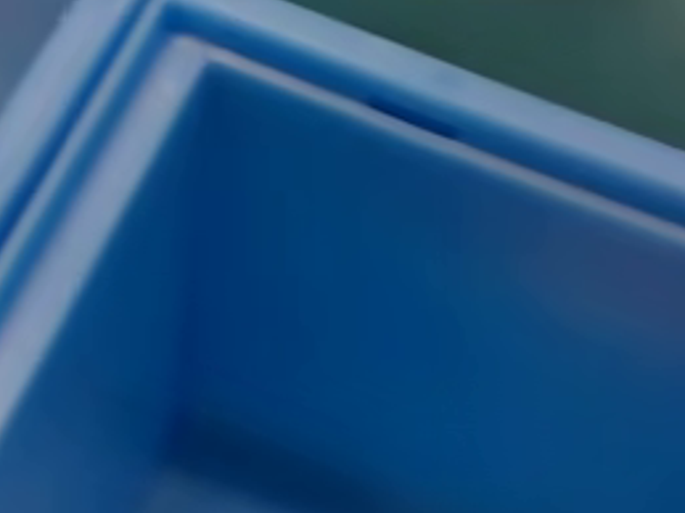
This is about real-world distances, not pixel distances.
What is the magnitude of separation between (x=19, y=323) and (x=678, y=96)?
0.866 feet

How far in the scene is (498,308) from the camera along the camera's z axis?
0.269 metres

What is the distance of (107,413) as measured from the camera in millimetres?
270

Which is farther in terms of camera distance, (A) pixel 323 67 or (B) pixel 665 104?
(B) pixel 665 104

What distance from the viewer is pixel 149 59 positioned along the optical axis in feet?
0.803

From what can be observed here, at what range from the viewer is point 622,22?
43.5cm

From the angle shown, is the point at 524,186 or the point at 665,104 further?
the point at 665,104

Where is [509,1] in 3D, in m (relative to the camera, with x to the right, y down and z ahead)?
(0.044, -0.068, 0.441)

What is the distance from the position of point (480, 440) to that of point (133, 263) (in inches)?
3.38

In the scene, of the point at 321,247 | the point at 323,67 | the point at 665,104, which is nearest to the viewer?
the point at 323,67

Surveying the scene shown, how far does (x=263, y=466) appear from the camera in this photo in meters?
0.342

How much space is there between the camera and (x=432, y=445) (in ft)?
1.022

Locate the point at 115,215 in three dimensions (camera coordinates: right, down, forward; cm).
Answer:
(-3.3, -0.6, 23.3)

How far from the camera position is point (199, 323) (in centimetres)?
30.9

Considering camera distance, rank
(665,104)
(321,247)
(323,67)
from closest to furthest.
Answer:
1. (323,67)
2. (321,247)
3. (665,104)

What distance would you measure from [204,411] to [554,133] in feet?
0.412

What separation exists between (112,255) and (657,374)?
0.092 m

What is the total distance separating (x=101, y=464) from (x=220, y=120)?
0.068 meters

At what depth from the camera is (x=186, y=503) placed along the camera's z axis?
33.5 cm

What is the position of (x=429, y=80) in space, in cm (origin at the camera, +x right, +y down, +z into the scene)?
(1.3, -2.6, 24.1)

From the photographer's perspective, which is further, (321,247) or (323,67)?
(321,247)

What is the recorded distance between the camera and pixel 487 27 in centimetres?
44.7
